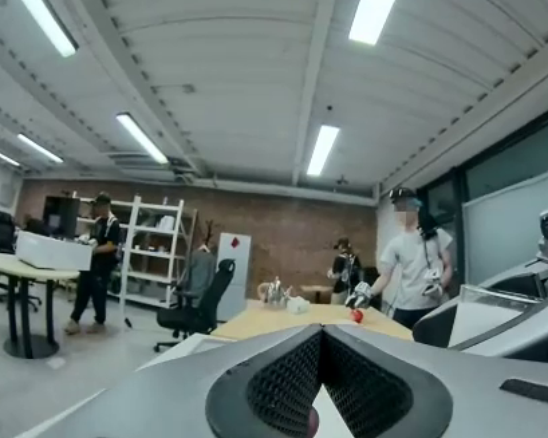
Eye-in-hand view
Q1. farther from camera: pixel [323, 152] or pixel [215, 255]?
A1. That would be pixel [215, 255].

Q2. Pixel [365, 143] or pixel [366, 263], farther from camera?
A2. Pixel [366, 263] is the more distant one.

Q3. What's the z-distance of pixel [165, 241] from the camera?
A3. About 400 centimeters.

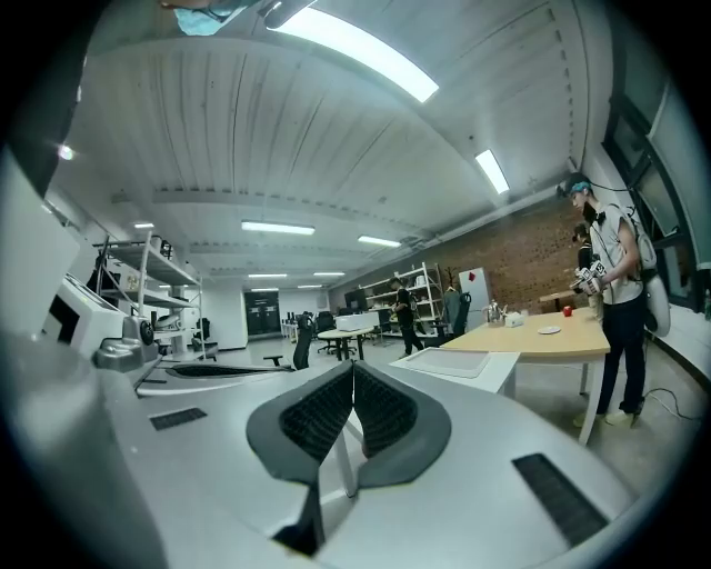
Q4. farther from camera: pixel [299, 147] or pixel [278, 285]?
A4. That would be pixel [278, 285].

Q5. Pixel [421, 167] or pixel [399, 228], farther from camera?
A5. Pixel [399, 228] is the more distant one.

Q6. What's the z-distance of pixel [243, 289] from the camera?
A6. About 632 centimeters.

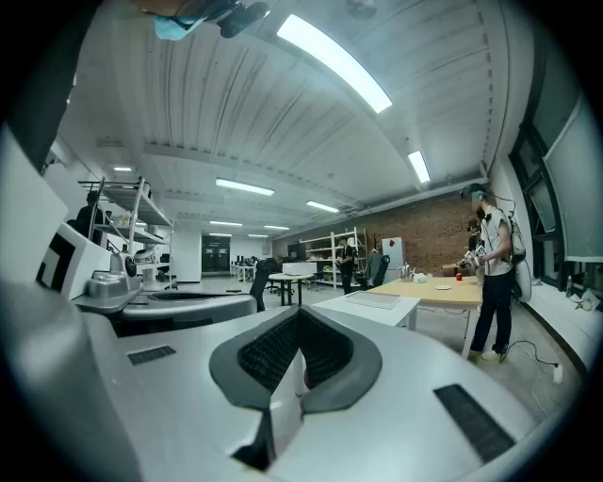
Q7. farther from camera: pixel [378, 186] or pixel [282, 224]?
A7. That would be pixel [282, 224].

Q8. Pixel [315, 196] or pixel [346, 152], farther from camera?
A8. Pixel [315, 196] is the more distant one.

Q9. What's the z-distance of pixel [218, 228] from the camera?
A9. About 624 centimeters.

